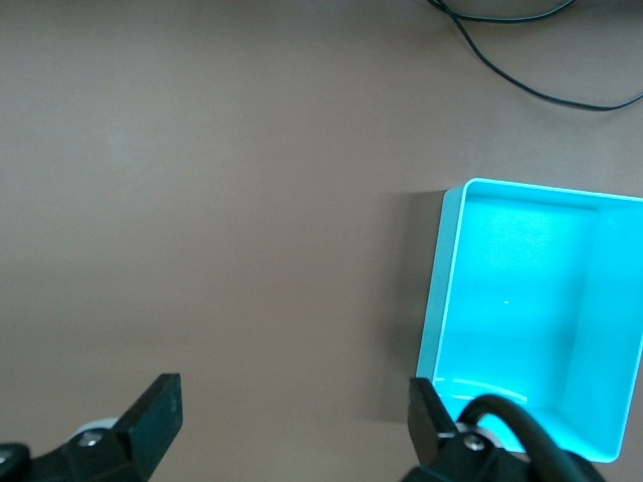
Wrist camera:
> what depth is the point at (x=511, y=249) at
around 21.4 in
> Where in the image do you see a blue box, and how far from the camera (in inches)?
(x=443, y=291), 18.0 in
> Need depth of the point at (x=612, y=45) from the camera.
around 20.3 in
